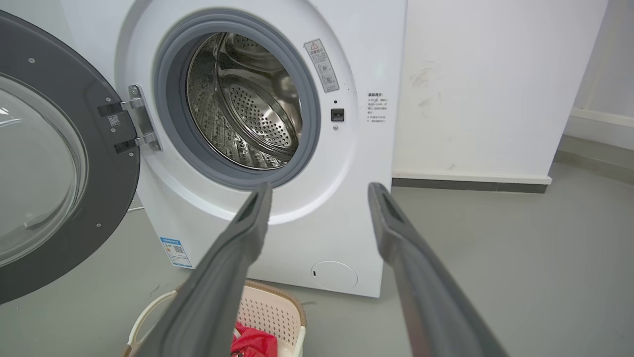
- point (41, 131) distance from viewpoint (mm): 377
- point-to-point distance point (210, 186)–point (181, 186) (mm): 80
- distance from point (363, 186) to point (426, 109) (mm): 641
- spatial distance point (41, 131) to point (503, 13) (mm): 1187
- foreground pick, point (503, 13) vs point (181, 186): point (181, 186)
- sensor-to-point (426, 109) distance (mm): 930
- point (363, 186) distance from viewpoint (mm): 456
